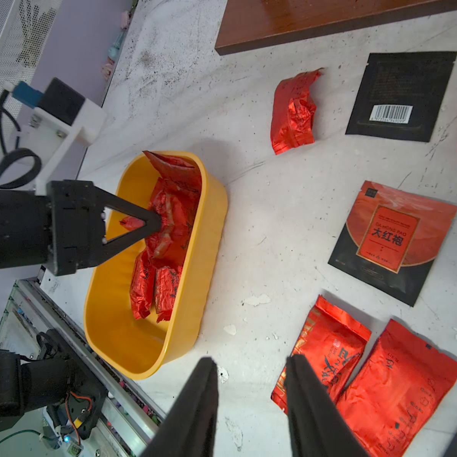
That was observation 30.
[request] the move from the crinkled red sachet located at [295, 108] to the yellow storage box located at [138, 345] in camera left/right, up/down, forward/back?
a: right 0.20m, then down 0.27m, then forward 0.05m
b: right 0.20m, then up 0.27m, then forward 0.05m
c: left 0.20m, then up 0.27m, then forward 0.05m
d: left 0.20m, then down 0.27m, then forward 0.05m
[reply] d
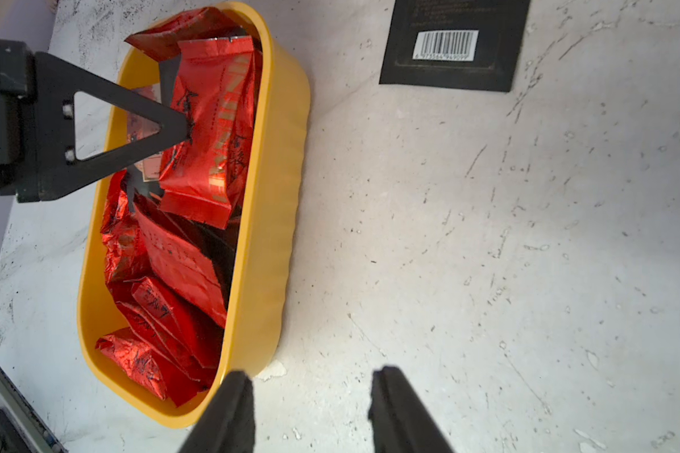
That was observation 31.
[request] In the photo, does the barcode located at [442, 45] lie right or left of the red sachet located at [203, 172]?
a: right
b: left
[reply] a
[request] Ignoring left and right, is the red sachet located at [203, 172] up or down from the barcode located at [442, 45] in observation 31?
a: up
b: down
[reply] b
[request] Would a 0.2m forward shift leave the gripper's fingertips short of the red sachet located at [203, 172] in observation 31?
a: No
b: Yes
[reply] a
